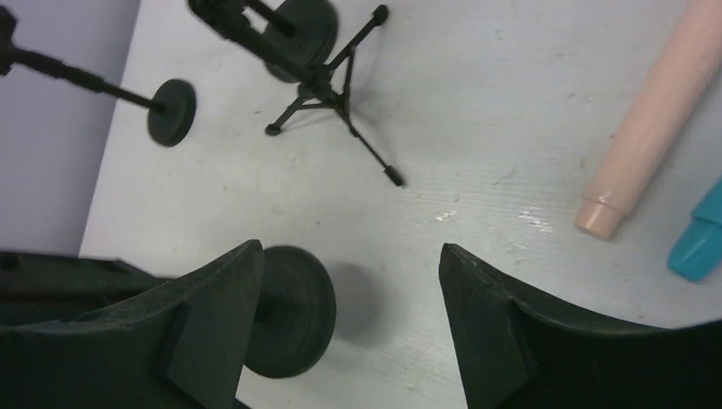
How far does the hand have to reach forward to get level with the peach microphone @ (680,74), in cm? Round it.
14
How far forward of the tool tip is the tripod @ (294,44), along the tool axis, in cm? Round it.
35
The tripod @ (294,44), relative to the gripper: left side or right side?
left
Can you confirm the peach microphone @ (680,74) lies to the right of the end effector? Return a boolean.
True
